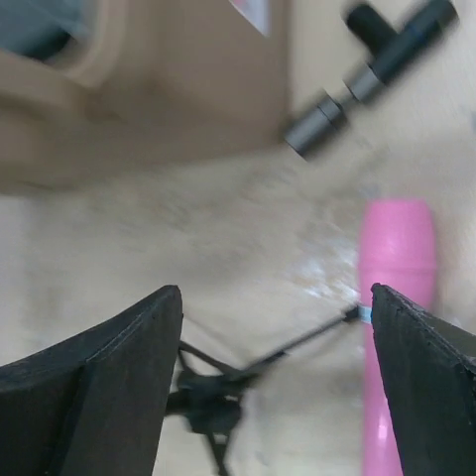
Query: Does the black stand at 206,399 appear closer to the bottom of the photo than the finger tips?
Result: Yes.
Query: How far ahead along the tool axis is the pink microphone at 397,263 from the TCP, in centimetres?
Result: 7.1 cm or so.
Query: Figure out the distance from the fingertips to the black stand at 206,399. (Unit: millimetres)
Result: 146 mm, roughly.
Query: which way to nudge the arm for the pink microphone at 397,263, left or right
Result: Should be right.
